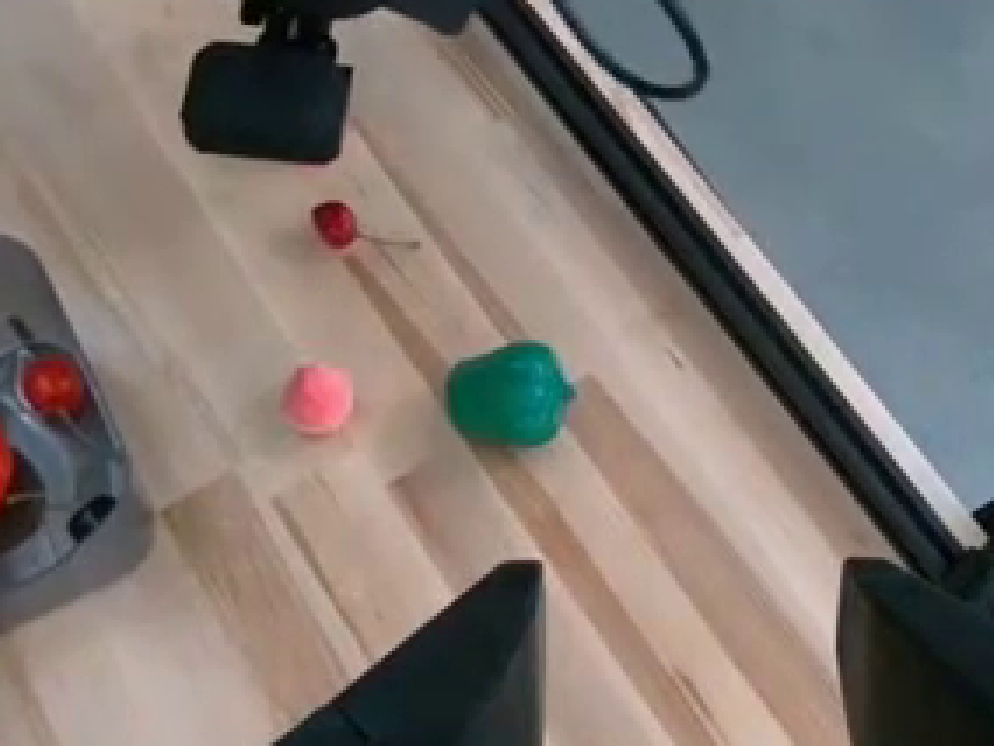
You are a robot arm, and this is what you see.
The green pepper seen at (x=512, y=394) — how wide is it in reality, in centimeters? About 5.6 cm.
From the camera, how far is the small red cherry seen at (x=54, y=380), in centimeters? About 50.1 cm.
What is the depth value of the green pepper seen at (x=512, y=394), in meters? About 0.509 m.
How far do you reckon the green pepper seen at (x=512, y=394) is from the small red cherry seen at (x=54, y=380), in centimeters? About 20.3 cm.
